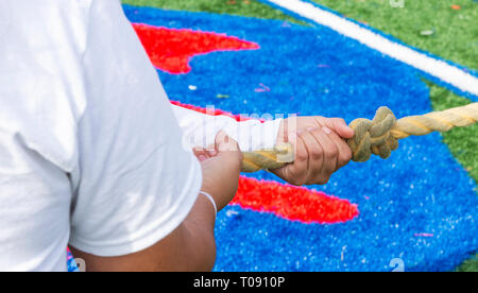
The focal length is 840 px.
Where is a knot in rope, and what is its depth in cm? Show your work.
Pixel: (373, 136)
Opposite edges: (353, 159), (392, 113)
Size in pixels = √((392 − 353)² + (159 − 113)²) = 60 px
Physical size ≈ 8.5 cm
Distance from the camera = focal length × physical size / size in pixels = 840 × 8.5 / 60 = 119.0 cm
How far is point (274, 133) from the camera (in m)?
1.168
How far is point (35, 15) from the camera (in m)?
0.715
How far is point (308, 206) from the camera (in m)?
1.654
